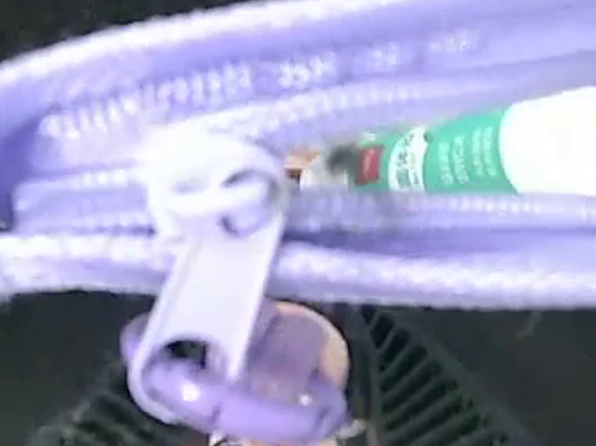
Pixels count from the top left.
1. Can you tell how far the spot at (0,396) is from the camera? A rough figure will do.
0.27 m.
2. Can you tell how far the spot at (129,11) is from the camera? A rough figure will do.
0.28 m.
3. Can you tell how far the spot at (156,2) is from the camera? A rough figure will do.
0.28 m.
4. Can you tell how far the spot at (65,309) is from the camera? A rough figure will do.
0.28 m.
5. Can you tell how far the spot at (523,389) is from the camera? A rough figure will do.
0.30 m.
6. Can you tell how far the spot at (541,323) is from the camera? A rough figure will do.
0.30 m.
